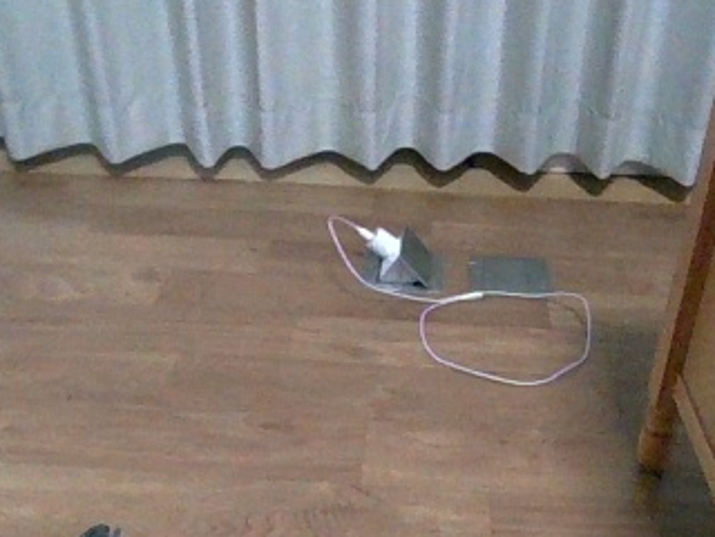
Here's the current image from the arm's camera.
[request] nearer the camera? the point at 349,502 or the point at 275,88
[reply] The point at 349,502
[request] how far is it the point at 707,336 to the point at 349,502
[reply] Approx. 39.2 cm
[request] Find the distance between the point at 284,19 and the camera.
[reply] Approx. 158.3 cm
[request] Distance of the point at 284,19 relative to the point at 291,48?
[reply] Approx. 5.0 cm
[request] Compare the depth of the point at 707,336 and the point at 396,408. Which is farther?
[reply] The point at 396,408
